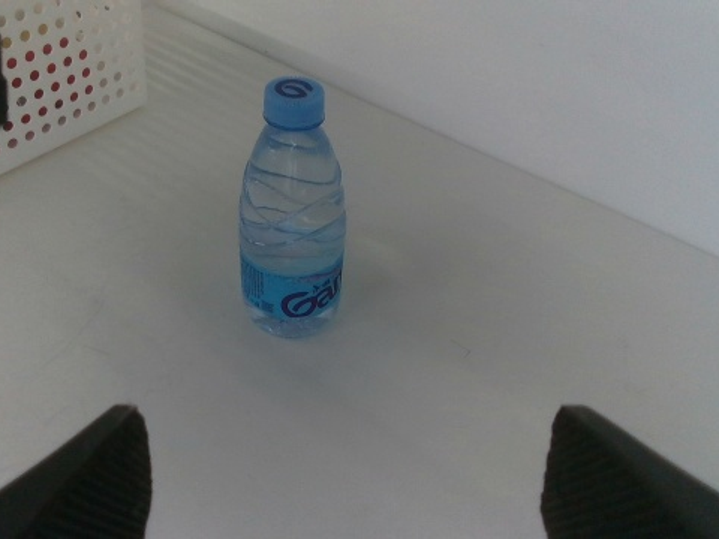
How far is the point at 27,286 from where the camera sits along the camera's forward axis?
1.489ft

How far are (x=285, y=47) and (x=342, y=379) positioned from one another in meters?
0.418

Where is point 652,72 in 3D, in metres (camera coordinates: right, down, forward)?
(0.210, -0.141, 0.503)

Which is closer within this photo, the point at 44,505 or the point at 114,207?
the point at 44,505

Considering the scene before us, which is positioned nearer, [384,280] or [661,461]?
[661,461]

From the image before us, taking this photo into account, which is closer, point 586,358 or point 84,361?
point 84,361

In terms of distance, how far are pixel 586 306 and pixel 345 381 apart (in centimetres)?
18.5

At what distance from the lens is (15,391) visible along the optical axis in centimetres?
39.4

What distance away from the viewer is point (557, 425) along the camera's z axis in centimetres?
11.5

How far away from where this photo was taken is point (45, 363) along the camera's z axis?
410 millimetres

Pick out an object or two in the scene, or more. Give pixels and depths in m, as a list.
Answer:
- white perforated dustbin (62, 68): 0.524 m
- bottle (292, 210): 0.368 m

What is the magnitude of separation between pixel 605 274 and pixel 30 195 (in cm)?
44.4

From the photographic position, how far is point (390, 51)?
630 millimetres

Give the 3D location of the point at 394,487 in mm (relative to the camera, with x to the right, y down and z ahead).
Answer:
(19, 120, 376)

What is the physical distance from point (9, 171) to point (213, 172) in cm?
16.5

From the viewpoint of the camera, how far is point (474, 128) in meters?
0.620

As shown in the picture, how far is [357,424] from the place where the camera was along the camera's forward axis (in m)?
0.402

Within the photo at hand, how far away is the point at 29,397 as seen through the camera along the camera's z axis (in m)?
0.392
